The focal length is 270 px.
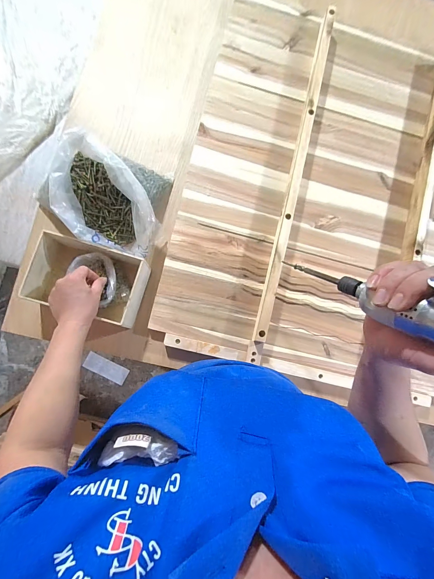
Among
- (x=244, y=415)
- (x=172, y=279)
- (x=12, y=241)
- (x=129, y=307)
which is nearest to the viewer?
(x=244, y=415)

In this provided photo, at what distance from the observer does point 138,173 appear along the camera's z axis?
0.579m

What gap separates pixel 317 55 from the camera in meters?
0.665

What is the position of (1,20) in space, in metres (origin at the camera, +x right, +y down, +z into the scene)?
(-0.515, -0.631, 0.778)

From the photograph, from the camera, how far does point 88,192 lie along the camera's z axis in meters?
0.581

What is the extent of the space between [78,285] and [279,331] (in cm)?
38.7

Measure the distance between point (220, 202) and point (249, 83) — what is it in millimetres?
286

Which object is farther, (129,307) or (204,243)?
(204,243)

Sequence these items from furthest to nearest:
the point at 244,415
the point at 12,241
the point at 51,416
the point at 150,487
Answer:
the point at 12,241
the point at 51,416
the point at 244,415
the point at 150,487

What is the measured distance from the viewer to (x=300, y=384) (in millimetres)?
561

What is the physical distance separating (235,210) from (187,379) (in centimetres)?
44.4

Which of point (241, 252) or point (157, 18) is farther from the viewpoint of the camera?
point (157, 18)

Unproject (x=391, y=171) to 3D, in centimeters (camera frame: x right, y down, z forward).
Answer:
(40.6, -26.0, 66.1)

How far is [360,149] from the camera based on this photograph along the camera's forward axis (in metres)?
0.666

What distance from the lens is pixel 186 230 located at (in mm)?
599

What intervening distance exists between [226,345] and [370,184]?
49.7 centimetres

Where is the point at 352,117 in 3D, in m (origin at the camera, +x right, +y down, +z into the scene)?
(0.312, -0.376, 0.670)

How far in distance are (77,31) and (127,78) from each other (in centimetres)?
23.3

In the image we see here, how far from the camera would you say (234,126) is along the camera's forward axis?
66.1cm

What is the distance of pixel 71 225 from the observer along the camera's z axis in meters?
0.517

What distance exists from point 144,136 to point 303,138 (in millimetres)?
347

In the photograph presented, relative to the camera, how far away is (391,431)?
28.7 centimetres

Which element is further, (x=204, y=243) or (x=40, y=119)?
(x=40, y=119)
